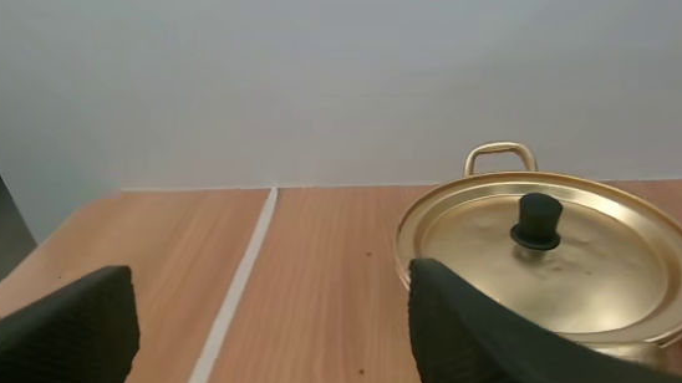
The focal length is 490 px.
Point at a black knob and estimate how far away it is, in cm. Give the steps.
Location: (534, 231)
Opposite edges: (532, 247), (545, 194)
Span in pixels = √((545 − 532)² + (247 − 194)²) = 55 px
Physical span ≈ 3.2 cm
Depth = focal length × physical span ÷ span in pixels = 490 × 3.2 ÷ 55 = 28.5 cm
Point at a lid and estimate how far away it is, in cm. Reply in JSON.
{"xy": [573, 253], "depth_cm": 27.5}
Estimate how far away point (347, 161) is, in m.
0.504
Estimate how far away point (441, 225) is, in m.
0.326
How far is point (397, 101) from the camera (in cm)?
46.6
